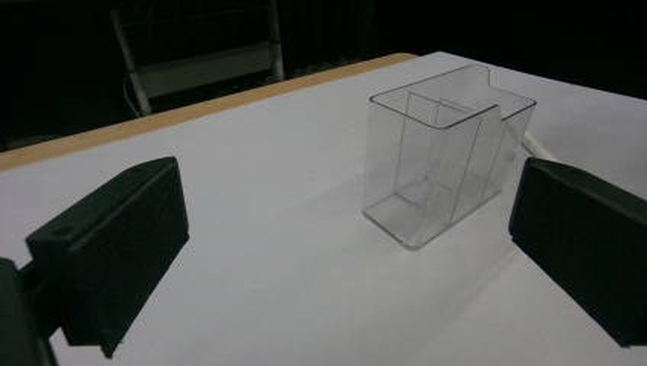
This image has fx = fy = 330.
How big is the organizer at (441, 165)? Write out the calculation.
Physical span ~ 16.1 cm
Opposite edges: (397, 238), (467, 66)
Span in pixels = sqrt((467 - 397)**2 + (238 - 66)**2) = 186 px
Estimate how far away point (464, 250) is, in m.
0.253
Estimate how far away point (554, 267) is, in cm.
7.7
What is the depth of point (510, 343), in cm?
19.4
